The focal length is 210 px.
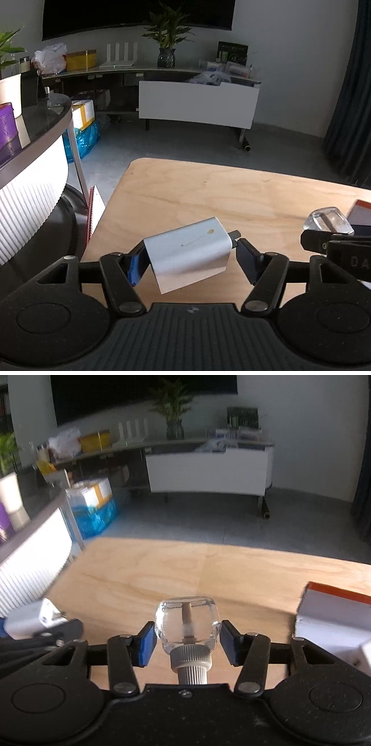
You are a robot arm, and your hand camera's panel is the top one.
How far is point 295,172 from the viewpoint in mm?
1067

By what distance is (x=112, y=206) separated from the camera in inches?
10.15

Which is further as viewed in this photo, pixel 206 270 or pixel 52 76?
pixel 52 76

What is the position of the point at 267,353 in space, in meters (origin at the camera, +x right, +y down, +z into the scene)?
(0.020, 0.041, 0.038)

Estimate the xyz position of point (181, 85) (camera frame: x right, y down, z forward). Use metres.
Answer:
(-0.021, -0.453, 0.896)

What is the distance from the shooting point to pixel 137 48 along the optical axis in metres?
1.094

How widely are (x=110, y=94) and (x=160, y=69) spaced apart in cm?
44.5

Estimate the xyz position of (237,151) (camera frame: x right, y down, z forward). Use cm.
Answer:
(28.7, -19.3, 116.5)

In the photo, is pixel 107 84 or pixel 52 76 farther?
pixel 107 84

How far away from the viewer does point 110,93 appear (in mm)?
1220

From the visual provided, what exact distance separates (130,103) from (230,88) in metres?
0.644

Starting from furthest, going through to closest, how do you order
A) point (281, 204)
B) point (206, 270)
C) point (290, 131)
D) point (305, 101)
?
point (290, 131)
point (305, 101)
point (281, 204)
point (206, 270)

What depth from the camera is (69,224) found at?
25.08 inches

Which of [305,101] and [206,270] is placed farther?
[305,101]

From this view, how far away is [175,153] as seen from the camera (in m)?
1.091

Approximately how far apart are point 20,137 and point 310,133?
5.459 feet

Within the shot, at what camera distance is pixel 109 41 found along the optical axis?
1061 mm

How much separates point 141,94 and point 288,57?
3.120ft

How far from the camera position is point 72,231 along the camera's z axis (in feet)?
2.014

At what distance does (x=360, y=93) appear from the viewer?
853 millimetres

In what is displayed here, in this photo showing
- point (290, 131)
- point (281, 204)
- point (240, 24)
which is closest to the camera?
point (281, 204)

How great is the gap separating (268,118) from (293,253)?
1.359 meters

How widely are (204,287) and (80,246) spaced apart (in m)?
0.532
